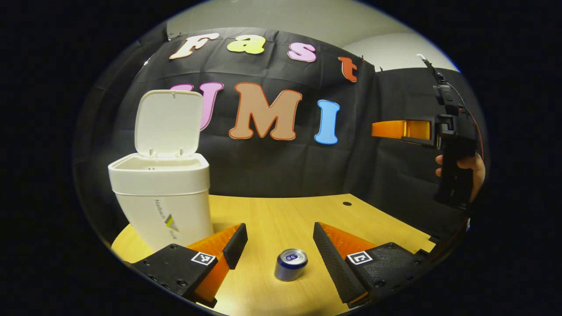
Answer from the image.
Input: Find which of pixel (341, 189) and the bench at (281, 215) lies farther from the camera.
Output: pixel (341, 189)
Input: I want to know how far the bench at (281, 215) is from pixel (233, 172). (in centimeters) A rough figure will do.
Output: 33 cm
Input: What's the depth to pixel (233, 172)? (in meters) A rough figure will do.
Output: 0.66 m
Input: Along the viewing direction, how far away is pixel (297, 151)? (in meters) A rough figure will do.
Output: 0.71 m
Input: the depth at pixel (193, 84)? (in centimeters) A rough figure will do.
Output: 49 cm
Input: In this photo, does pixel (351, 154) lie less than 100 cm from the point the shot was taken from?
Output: yes
